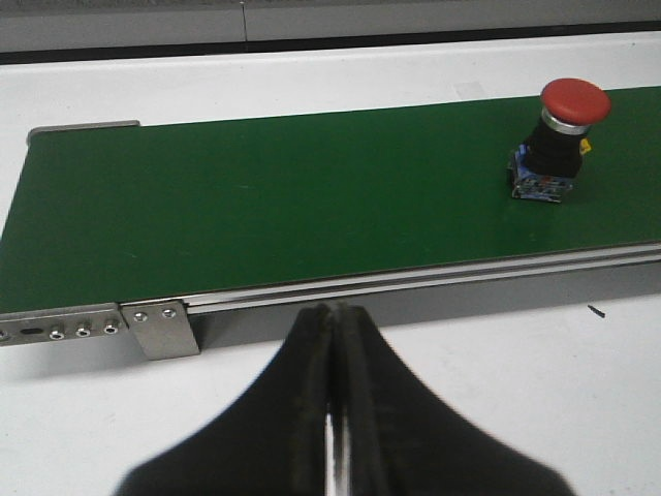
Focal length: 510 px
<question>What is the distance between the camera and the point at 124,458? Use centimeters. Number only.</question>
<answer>31</answer>
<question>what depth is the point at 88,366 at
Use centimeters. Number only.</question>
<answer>34</answer>
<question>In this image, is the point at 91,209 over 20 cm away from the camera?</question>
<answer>yep</answer>
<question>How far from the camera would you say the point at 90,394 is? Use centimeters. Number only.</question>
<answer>33</answer>
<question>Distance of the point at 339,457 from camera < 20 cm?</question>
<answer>yep</answer>
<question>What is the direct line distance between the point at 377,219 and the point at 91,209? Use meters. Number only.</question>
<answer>0.19</answer>
